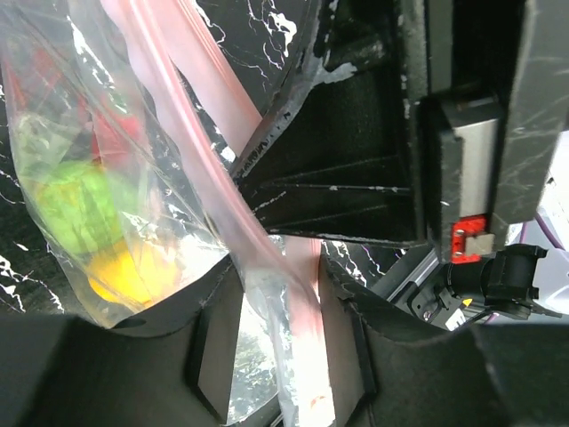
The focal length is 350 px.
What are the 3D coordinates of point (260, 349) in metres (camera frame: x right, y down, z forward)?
(-0.030, 0.154, 0.403)

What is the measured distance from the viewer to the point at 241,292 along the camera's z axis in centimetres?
13.2

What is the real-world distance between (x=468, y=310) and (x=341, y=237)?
0.489m

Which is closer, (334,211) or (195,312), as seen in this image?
(195,312)

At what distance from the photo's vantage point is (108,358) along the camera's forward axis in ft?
0.117

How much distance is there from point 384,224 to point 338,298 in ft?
0.099

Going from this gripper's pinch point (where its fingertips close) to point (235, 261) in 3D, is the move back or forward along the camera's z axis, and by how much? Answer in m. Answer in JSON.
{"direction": "back", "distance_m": 0.022}

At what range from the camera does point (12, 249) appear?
31.7 cm

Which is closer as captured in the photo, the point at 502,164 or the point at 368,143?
the point at 502,164

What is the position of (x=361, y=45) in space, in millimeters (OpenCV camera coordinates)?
(16, -36, 73)

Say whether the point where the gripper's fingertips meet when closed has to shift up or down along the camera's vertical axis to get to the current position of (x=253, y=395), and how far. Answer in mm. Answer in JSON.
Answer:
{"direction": "down", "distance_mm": 189}

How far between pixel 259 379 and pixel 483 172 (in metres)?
0.393

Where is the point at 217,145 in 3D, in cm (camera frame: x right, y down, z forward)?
(-7.9, -8.2, 40.0)

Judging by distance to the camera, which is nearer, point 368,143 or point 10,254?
point 368,143

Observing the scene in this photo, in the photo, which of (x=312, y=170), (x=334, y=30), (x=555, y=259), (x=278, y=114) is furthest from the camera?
(x=555, y=259)

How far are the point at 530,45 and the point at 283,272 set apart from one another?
97 mm

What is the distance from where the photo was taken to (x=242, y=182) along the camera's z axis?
0.378ft

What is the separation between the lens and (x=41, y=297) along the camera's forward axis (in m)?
0.324

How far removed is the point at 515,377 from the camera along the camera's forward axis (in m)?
0.033

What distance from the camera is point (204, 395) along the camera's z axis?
6.8 centimetres

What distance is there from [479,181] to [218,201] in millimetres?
76

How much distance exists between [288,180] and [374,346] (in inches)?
2.42

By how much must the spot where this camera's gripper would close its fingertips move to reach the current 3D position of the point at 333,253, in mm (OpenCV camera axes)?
(65, 29, 304)

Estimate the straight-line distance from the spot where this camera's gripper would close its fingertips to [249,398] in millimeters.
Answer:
317

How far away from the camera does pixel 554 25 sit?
5.2 cm

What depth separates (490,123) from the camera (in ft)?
0.219

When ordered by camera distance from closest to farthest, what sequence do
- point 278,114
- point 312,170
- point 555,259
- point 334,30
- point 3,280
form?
point 334,30 → point 278,114 → point 312,170 → point 3,280 → point 555,259
